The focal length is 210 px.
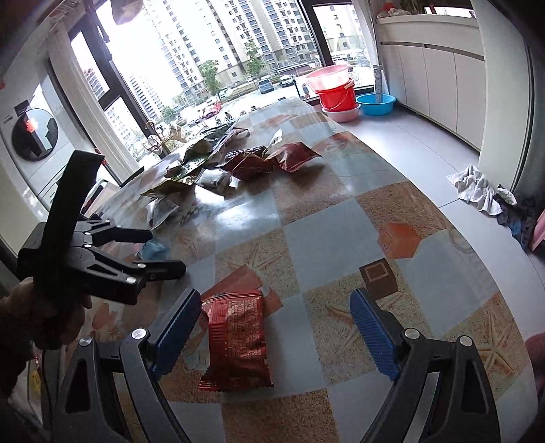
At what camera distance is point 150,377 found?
0.05 m

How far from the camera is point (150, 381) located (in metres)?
0.04

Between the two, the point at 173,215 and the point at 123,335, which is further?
the point at 173,215

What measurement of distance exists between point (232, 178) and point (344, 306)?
0.670ft

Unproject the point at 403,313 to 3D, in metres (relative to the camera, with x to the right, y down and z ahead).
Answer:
(0.070, 0.044, 0.093)

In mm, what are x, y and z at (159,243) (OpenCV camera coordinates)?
(-136, 12, 220)

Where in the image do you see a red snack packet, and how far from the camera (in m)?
(238, 337), 0.104 m

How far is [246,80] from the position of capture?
1.72 metres

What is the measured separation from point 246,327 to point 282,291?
0.114ft

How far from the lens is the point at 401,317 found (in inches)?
3.63

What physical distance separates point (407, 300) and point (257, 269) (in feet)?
0.34

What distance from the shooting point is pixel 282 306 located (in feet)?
0.41

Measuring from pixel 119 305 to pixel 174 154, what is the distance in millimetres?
413

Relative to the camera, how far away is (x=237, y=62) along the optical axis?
5.174ft

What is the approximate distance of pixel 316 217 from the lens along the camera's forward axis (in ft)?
0.53

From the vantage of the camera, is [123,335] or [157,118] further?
[157,118]

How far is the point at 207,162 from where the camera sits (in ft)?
1.03

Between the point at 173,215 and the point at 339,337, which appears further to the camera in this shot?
the point at 173,215
